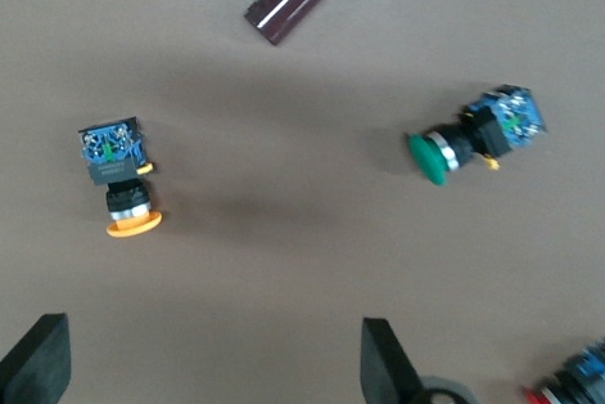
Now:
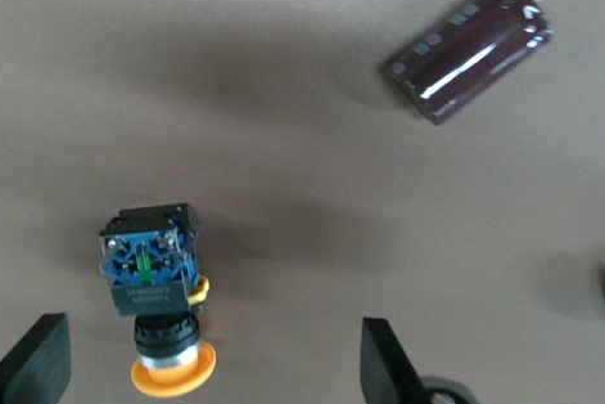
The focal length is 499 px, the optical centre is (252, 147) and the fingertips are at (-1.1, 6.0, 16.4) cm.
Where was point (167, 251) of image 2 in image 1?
[121, 139]
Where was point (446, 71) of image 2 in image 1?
[269, 10]
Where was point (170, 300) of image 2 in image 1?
[124, 171]
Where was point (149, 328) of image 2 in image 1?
[114, 192]
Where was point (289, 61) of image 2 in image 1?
[188, 17]
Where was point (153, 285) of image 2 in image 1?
[113, 161]
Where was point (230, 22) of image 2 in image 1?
out of view
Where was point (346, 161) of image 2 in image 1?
[230, 78]
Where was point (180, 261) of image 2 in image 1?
[129, 145]
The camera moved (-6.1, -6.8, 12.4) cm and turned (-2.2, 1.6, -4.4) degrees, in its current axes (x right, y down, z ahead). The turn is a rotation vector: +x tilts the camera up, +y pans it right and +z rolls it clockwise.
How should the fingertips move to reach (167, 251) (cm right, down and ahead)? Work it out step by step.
Same point in image 1: (121, 139)
Lens distortion: small
Without the rotation = (121, 139) rotated by (2.2, -1.6, 4.4) degrees = (108, 109)
Parallax in y = 109 - 251 = -142 px
Pixels from centre = 109 - 147 = -38 px
Depth = (focal length * move down - pixels from centre * move ahead) / parallax = (499 * (-6.8) - (-38) * 12.4) / (-142) = (-3393.2 - (-471.2)) / (-142) = -2922 / (-142) = 20.6 cm
Right of the camera = (x - centre x) * depth / focal length = (167 - 252) * 20.6 / 499 = -3.5 cm
Down from the camera = (y - centre y) * depth / focal length = (251 - 147) * 20.6 / 499 = 4.3 cm
From the fingertips = (right, down, depth) - fingertips = (-3.5, 4.3, 20.6) - (-1.1, 6.0, 16.4) = (-2.4, -1.7, 4.2) cm
Would closing now pinch that exact spot? no
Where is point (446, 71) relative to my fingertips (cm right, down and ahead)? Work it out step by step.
Same point in image 1: (269, 10)
Lens distortion: small
Without the rotation = (269, 10) rotated by (2.2, -1.6, 4.4) degrees = (266, -9)
Parallax in x = 266 - 446 = -180 px
Pixels from centre = 266 - 252 = 14 px
Depth = (focal length * move right - pixels from centre * move ahead) / parallax = (499 * (-6.1) - 14 * 12.4) / (-180) = (-3043.9 - 173.6) / (-180) = -3217.5 / (-180) = 17.9 cm
Right of the camera = (x - centre x) * depth / focal length = (446 - 252) * 17.9 / 499 = 7.0 cm
Down from the camera = (y - centre y) * depth / focal length = (71 - 147) * 17.9 / 499 = -2.7 cm
From the fingertips = (right, down, depth) - fingertips = (7.0, -2.7, 17.9) - (-1.1, 6.0, 16.4) = (8.1, -8.7, 1.5) cm
Would closing now pinch that exact spot? no
